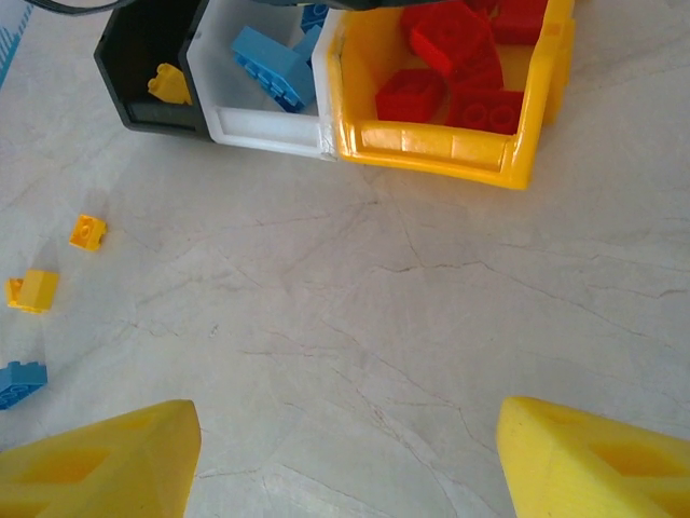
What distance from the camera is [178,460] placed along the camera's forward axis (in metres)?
0.083

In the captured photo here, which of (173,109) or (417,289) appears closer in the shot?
(417,289)

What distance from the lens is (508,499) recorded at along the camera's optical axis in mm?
218

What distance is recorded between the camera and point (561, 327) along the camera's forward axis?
227mm

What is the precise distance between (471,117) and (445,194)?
0.163 feet

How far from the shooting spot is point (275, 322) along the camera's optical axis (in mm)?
307

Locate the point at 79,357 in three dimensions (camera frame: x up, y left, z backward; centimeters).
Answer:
(-9.0, 24.2, -39.0)

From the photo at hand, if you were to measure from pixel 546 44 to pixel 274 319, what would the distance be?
0.759 ft

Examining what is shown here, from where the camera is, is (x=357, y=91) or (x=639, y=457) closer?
(x=639, y=457)

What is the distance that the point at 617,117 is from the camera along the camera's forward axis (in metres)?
0.241

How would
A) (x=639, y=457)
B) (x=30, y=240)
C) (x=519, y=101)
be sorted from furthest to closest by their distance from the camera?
(x=30, y=240)
(x=519, y=101)
(x=639, y=457)

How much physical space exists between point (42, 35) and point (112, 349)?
503 millimetres

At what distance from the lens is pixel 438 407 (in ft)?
0.801

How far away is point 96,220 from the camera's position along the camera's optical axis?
40.9 centimetres

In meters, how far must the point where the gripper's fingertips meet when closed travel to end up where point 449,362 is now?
0.169

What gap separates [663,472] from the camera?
0.065 m

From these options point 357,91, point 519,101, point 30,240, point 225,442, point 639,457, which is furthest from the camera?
point 30,240

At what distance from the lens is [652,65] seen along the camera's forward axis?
240mm

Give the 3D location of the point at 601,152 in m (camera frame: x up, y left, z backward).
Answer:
(0.062, -0.150, -0.240)

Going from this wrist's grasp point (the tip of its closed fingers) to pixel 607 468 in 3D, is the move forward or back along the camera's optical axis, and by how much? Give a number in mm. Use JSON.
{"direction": "back", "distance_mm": 31}

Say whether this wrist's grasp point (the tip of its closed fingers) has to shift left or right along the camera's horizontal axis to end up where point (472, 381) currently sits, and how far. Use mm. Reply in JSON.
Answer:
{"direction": "right", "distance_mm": 74}

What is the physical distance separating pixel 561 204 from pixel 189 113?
279 millimetres

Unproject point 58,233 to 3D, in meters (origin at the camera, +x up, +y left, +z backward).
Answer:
(0.029, 0.304, -0.455)

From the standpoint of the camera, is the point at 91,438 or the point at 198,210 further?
the point at 198,210

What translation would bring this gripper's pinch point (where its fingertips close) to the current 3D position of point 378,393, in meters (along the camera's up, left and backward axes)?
(-0.047, -0.023, -0.169)

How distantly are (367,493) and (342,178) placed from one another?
20.9 cm

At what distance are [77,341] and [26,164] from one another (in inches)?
10.72
